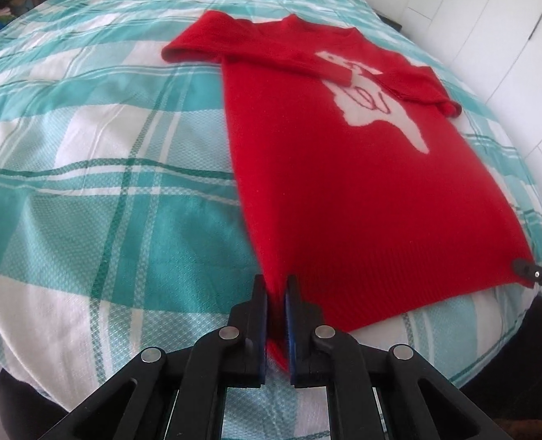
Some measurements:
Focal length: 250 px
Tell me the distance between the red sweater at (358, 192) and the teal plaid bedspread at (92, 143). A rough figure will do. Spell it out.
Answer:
One hundred ninety-nine millimetres.
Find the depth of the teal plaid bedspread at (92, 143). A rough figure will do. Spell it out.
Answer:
One hundred forty-eight millimetres.
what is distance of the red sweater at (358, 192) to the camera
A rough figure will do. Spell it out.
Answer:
One hundred sixty-seven millimetres.
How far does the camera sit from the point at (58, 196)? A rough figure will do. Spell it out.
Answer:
One hundred twenty millimetres.
